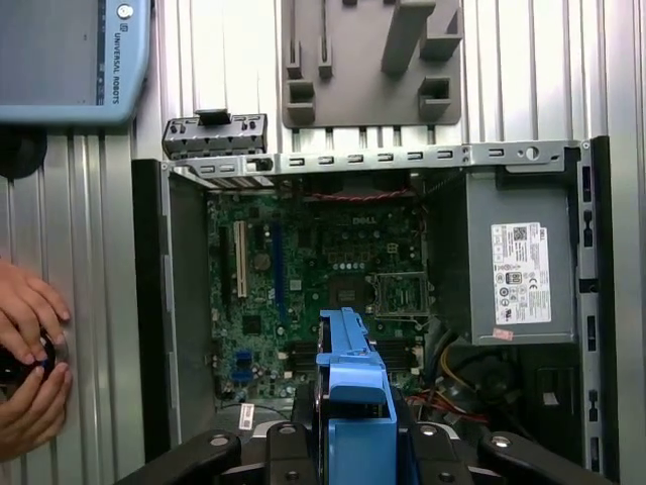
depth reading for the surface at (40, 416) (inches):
18
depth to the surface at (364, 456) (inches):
5
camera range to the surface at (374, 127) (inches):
18
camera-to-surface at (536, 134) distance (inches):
18
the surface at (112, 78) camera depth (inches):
18
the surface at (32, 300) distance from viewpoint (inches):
18
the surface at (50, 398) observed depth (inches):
18
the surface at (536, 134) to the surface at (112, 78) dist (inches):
19
